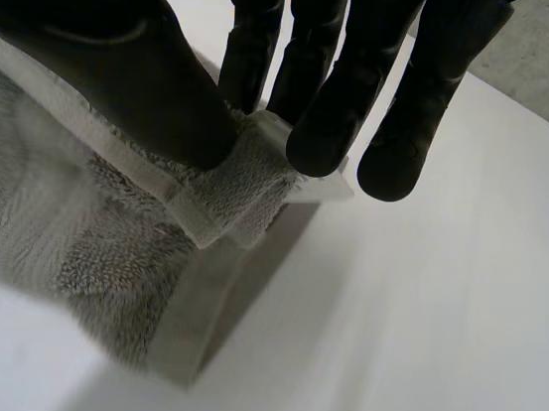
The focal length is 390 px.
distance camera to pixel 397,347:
23 cm
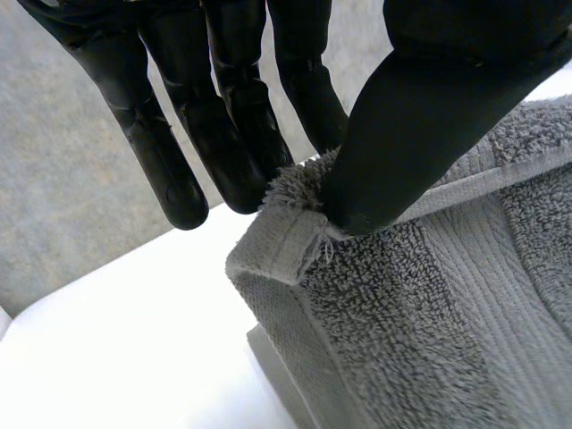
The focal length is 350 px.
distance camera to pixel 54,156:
60 cm
